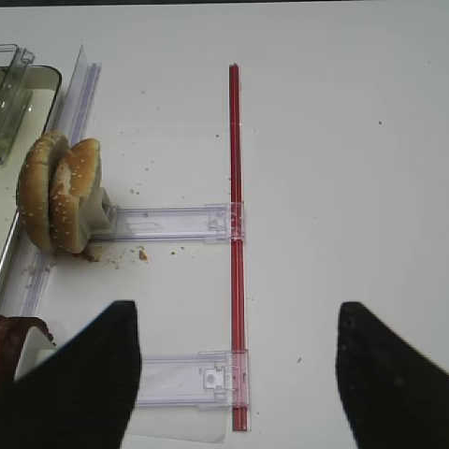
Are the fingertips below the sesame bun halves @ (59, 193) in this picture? yes
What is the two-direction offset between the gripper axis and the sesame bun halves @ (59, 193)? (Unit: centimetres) 13cm to the left, 4cm down
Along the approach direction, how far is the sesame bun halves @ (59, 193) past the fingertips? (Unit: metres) about 0.21m
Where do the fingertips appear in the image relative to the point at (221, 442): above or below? above
